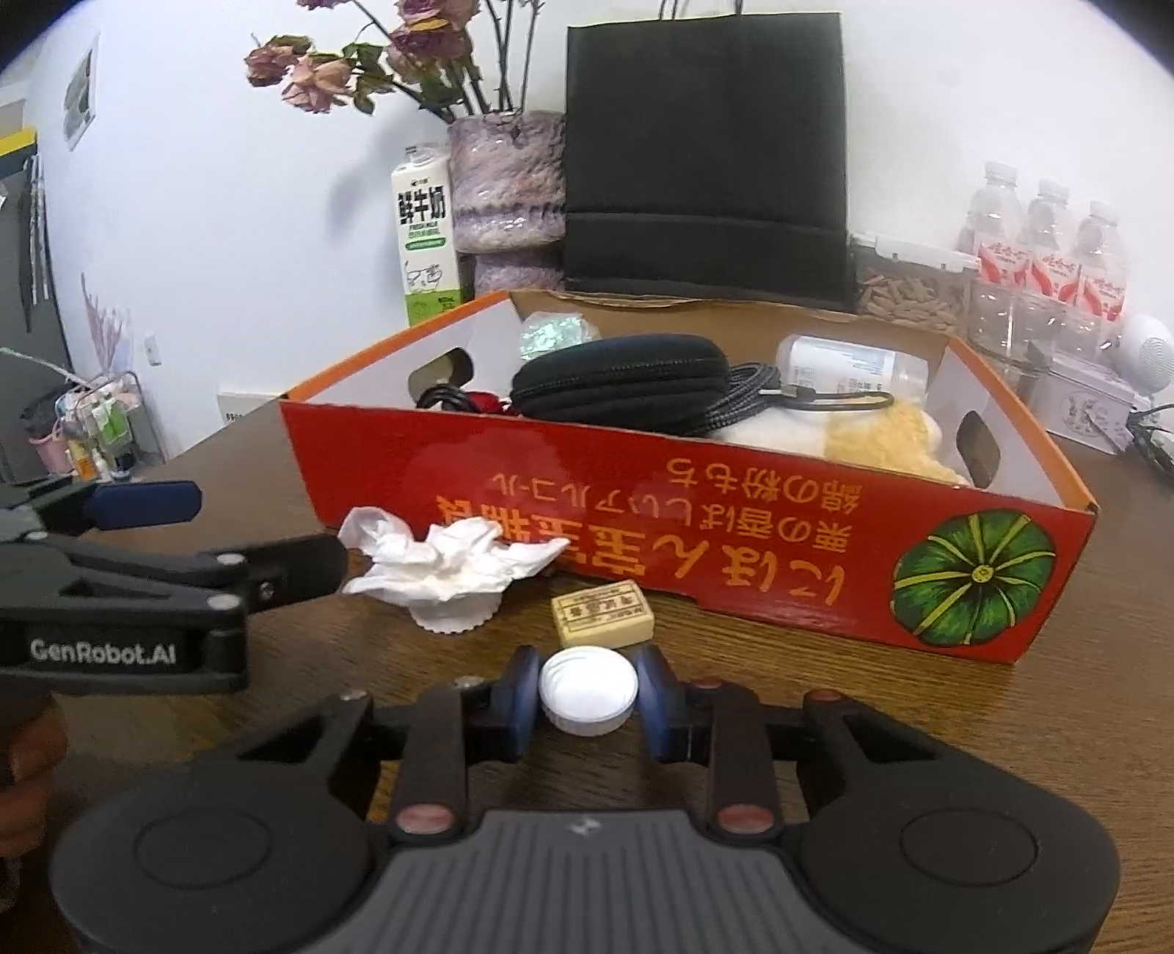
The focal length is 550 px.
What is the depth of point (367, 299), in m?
0.743
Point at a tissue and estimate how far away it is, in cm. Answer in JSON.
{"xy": [450, 581], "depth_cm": 17.9}
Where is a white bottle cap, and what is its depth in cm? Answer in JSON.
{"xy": [588, 687], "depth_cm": 12.6}
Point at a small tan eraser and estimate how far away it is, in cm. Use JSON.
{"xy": [613, 617], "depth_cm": 18.3}
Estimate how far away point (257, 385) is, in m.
0.974
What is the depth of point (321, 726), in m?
0.077
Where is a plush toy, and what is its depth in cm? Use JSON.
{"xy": [894, 439], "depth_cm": 19.4}
